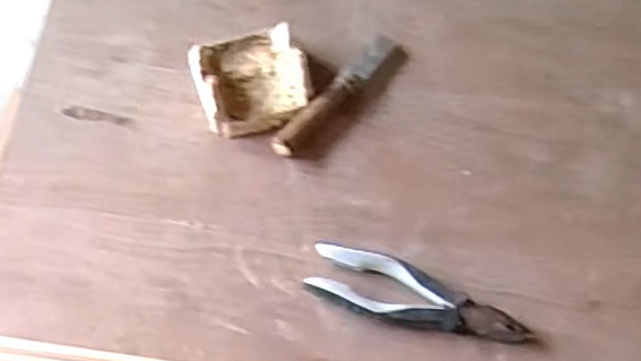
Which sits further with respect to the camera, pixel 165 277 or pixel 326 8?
pixel 326 8

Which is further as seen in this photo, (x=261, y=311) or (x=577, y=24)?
(x=577, y=24)

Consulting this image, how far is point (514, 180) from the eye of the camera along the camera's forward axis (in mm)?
722

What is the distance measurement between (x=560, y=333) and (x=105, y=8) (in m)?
0.57

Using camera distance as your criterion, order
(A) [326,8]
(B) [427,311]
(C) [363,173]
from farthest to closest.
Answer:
(A) [326,8], (C) [363,173], (B) [427,311]

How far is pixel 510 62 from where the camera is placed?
77.3cm

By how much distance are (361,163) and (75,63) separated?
0.32m

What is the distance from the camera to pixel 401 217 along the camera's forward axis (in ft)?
2.28

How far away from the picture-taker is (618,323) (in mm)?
652

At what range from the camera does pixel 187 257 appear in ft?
2.21

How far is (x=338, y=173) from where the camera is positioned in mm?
715

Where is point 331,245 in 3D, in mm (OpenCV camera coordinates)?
(10, 59, 663)

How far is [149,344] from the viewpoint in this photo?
0.64 m

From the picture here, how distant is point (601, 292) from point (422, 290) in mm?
167

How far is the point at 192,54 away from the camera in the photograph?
725 millimetres

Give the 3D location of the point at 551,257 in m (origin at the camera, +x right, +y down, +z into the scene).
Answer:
(0.217, 0.072, 0.685)

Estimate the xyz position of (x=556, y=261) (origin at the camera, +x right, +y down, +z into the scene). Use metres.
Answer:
(0.222, 0.076, 0.683)

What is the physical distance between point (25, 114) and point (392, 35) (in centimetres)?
39.8

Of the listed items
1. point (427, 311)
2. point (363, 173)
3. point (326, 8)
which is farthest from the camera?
point (326, 8)

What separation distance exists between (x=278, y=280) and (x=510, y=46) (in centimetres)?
36.0

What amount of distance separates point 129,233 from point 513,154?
0.39 m

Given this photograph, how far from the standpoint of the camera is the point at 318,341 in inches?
25.18

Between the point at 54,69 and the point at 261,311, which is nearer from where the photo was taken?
the point at 261,311
